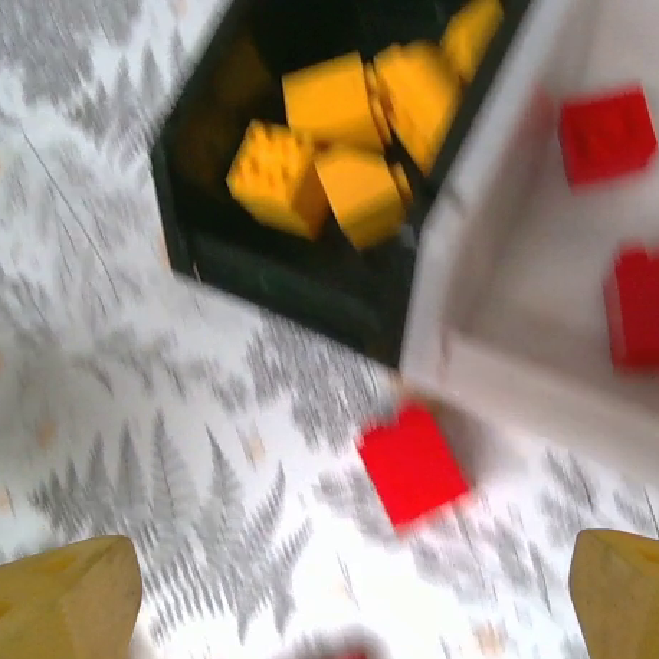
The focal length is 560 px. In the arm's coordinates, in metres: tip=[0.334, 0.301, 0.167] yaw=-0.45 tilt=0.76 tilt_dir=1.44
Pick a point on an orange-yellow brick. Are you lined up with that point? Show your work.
Orange-yellow brick: at (272, 179)
Where the gripper would land if it went straight down: (457, 523)
Error right in the picture ≈ -0.063 m
Error up in the picture ≈ 0.145 m
Picture right, in the arm's axes = (cos(yaw), sin(yaw)) = (cos(-0.45), sin(-0.45)) = (0.900, -0.435)
Picture up, in the arm's axes = (-sin(yaw), cos(yaw)) = (0.435, 0.900)
Move = error right × picture right + error up × picture up = -0.063 × (0.900, -0.435) + 0.145 × (0.435, 0.900) = (0.006, 0.158) m
New position = tip + move = (0.334, 0.301) + (0.006, 0.158) = (0.340, 0.459) m
Length of the move = √(0.006² + 0.158²) = 0.158 m
Lined up (within 0.02 m)? 0.158 ≥ 0.02, so no
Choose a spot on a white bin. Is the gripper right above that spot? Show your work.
White bin: at (505, 338)
Where the gripper would land if it went straight down: (457, 523)
Error right in the picture ≈ 0.027 m
Error up in the picture ≈ 0.076 m
Picture right, in the arm's axes = (cos(yaw), sin(yaw)) = (cos(-0.45), sin(-0.45)) = (0.900, -0.435)
Picture up, in the arm's axes = (-sin(yaw), cos(yaw)) = (0.435, 0.900)
Move = error right × picture right + error up × picture up = 0.027 × (0.900, -0.435) + 0.076 × (0.435, 0.900) = (0.057, 0.057) m
New position = tip + move = (0.334, 0.301) + (0.057, 0.057) = (0.391, 0.358) m
Length of the move = √(0.057² + 0.057²) = 0.081 m
Lined up (within 0.02 m)? 0.081 ≥ 0.02, so no
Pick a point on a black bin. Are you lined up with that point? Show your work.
Black bin: at (348, 294)
Where the gripper would land if it went straight down: (457, 523)
Error right in the picture ≈ -0.031 m
Error up in the picture ≈ 0.089 m
Picture right, in the arm's axes = (cos(yaw), sin(yaw)) = (cos(-0.45), sin(-0.45)) = (0.900, -0.435)
Picture up, in the arm's axes = (-sin(yaw), cos(yaw)) = (0.435, 0.900)
Move = error right × picture right + error up × picture up = -0.031 × (0.900, -0.435) + 0.089 × (0.435, 0.900) = (0.011, 0.094) m
New position = tip + move = (0.334, 0.301) + (0.011, 0.094) = (0.345, 0.395) m
Length of the move = √(0.011² + 0.094²) = 0.095 m
Lined up (within 0.02 m)? 0.095 ≥ 0.02, so no
